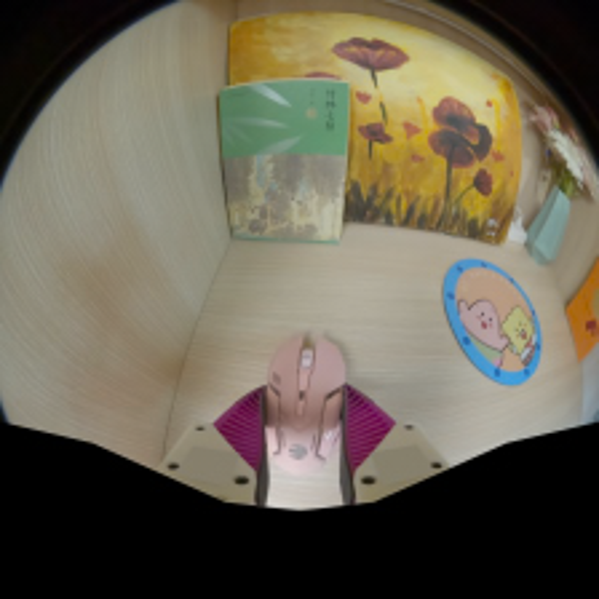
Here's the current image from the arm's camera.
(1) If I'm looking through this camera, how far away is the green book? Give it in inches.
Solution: Approx. 9.6 inches
